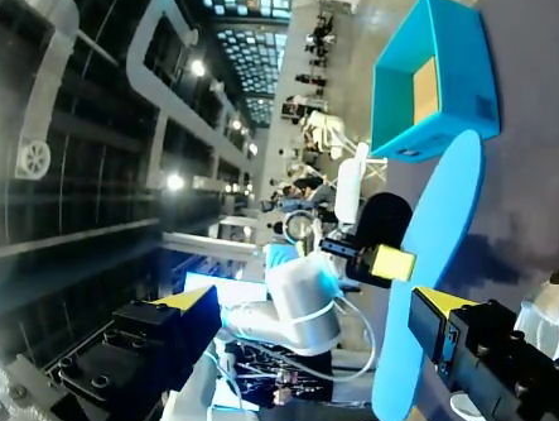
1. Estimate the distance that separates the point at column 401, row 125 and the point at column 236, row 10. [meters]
approximately 7.170 meters
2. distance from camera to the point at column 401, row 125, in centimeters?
approximately 69.1 centimeters
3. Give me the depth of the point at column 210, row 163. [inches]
approximately 277.5 inches
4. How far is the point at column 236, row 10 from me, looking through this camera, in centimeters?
approximately 556.1 centimeters
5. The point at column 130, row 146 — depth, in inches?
approximately 192.6 inches
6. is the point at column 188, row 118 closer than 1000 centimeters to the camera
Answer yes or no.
yes
